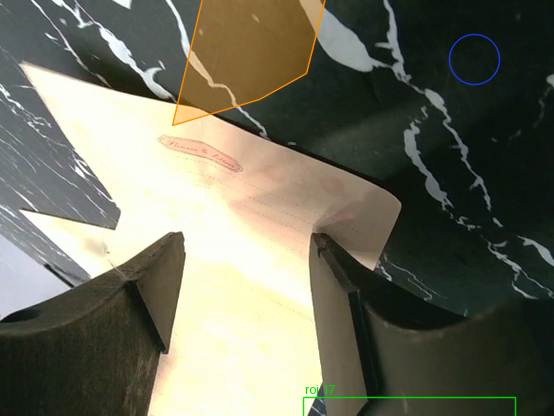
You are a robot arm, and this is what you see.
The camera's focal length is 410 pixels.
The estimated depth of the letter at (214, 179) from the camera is fifteen centimetres.
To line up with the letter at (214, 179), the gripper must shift left.
